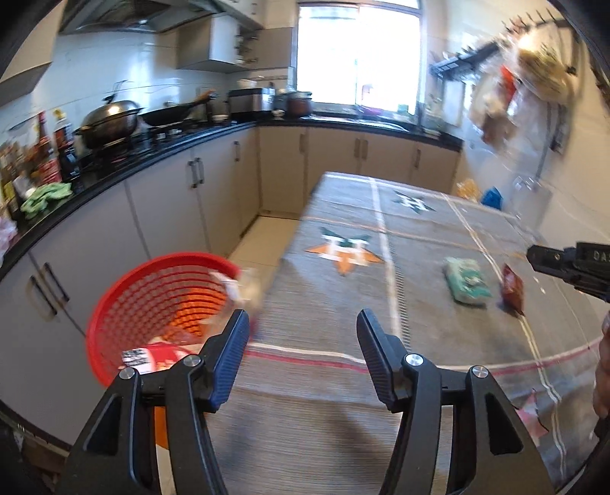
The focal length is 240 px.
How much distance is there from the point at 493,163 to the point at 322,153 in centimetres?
109.1

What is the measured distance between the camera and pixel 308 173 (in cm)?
160.1

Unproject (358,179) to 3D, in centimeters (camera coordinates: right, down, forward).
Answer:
(14.0, -18.9, 56.9)

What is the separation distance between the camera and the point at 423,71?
132.4 centimetres

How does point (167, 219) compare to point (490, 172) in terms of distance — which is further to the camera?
point (490, 172)

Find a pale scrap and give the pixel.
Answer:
[236,286]

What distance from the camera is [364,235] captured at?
0.350 metres

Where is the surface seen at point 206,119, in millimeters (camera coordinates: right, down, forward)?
(-717, -995, 1425)

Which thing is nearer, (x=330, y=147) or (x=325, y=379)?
(x=325, y=379)

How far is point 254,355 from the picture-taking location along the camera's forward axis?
0.183m

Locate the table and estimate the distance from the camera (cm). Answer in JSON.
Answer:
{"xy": [343, 399], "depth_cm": 15.3}

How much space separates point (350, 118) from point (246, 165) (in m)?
0.959

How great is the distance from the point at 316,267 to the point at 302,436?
0.624ft

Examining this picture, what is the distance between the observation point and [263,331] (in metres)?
0.204

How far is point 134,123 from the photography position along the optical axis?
0.684 meters

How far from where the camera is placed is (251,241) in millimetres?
1586

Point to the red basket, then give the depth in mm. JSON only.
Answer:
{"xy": [114, 304], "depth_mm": 222}

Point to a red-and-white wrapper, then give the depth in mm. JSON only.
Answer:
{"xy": [152, 352], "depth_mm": 190}

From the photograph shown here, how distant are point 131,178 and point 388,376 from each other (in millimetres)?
829

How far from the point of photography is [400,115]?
1.669 metres

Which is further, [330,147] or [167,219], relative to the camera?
[330,147]
